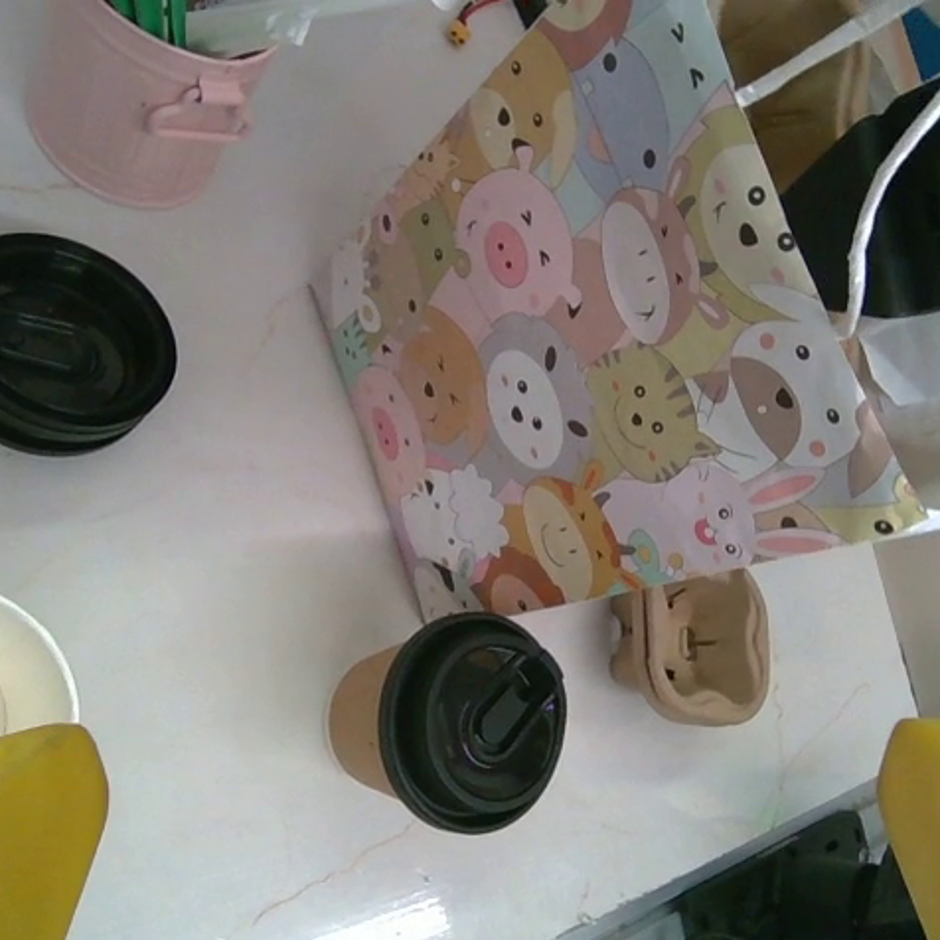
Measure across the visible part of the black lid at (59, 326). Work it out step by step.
Real size ≈ 9.1 cm
Opposite edges: (2, 440), (96, 253)
Size in pixels = √((96 - 2)² + (440 - 253)²) = 209 px
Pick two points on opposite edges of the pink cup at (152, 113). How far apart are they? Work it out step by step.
Real size ≈ 9.9 cm
Opposite edges: (31, 78), (240, 139)
Size in pixels = √((240 - 31)² + (139 - 78)²) = 218 px
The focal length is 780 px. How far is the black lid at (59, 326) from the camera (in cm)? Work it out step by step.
Distance = focal length · real size / size in pixels = 780 · 9.1 / 209 = 34.0 cm
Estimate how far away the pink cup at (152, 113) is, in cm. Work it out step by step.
Distance = focal length · real size / size in pixels = 780 · 9.9 / 218 = 35.4 cm
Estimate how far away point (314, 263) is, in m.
0.446
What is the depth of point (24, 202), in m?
0.363
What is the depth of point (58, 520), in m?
0.337
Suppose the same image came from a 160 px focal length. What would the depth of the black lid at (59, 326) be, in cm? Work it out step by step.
Distance = focal length · real size / size in pixels = 160 · 9.1 / 209 = 7.0 cm
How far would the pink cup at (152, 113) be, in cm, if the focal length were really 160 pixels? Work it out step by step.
Distance = focal length · real size / size in pixels = 160 · 9.9 / 218 = 7.3 cm
